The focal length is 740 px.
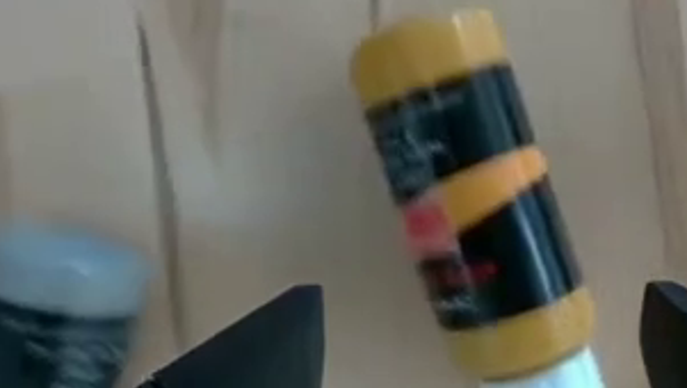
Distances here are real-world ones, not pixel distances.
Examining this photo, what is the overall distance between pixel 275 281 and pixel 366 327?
2.5cm

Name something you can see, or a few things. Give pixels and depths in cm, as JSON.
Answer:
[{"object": "grey-capped bottle", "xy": [42, 325], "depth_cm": 15.1}]

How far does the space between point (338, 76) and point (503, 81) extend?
0.147ft

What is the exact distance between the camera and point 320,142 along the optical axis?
181 mm

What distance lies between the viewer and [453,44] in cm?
14.9

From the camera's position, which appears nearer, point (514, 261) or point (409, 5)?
point (514, 261)

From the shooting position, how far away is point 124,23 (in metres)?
0.182

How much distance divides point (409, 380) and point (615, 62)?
93 millimetres

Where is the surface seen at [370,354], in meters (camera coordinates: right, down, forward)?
(0.007, 0.039, 0.182)

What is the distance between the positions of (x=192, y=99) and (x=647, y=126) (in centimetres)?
11.1

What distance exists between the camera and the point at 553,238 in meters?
0.151

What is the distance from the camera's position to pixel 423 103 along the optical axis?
14.9 cm

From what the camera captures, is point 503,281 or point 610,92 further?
point 610,92

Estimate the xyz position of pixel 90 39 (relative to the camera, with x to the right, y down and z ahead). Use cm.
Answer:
(-5.9, -3.6, 18.3)

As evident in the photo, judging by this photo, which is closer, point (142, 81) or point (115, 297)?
point (115, 297)

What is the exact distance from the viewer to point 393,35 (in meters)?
0.152

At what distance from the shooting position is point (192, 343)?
7.21 inches

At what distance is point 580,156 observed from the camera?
0.586 feet
